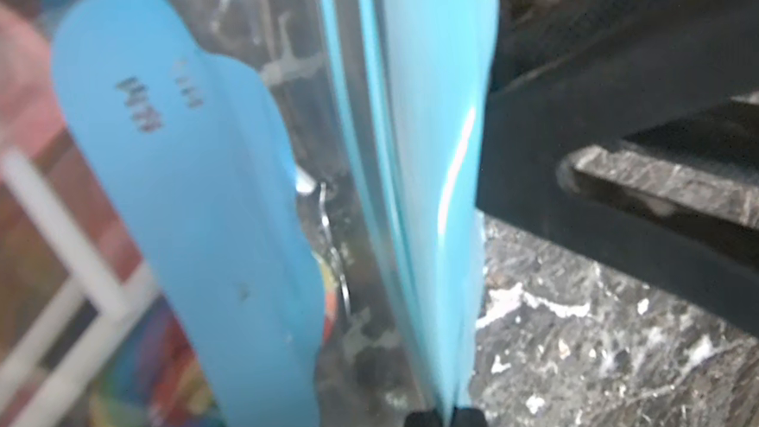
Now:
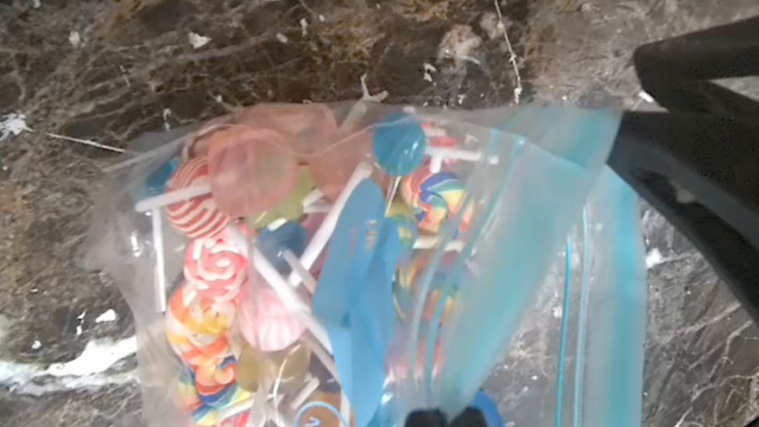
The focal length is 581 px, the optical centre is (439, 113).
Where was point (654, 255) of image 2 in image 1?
[702, 346]
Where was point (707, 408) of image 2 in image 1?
out of view
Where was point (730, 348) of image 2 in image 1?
out of view
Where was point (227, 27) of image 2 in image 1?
out of view
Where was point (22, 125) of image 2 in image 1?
out of view
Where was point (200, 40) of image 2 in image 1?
out of view
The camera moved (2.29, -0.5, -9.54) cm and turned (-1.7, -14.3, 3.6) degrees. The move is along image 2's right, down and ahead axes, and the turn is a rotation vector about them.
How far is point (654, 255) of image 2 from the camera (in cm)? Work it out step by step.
Same point in image 1: (702, 346)
Lens distortion: small, but non-square pixels can throw off triangulation
Estimated depth ≈ 22.4 cm
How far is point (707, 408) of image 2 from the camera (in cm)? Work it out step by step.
Same point in image 1: out of view, so can't triangulate
Estimated depth ≈ 23.9 cm
